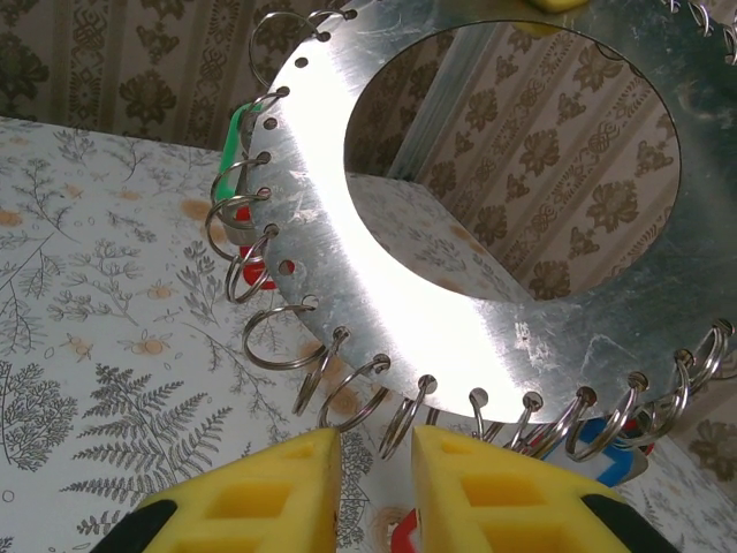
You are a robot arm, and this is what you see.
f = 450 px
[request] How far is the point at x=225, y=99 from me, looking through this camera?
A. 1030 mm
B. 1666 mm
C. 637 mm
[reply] C. 637 mm
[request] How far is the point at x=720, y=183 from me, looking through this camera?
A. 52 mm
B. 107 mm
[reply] B. 107 mm
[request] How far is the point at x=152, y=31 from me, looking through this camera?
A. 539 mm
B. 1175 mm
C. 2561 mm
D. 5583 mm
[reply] A. 539 mm
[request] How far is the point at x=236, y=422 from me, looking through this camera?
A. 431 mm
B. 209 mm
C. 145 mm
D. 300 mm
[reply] D. 300 mm
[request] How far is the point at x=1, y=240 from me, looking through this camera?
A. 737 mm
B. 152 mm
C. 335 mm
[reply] C. 335 mm
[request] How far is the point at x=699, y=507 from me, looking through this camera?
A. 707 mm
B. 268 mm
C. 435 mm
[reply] C. 435 mm
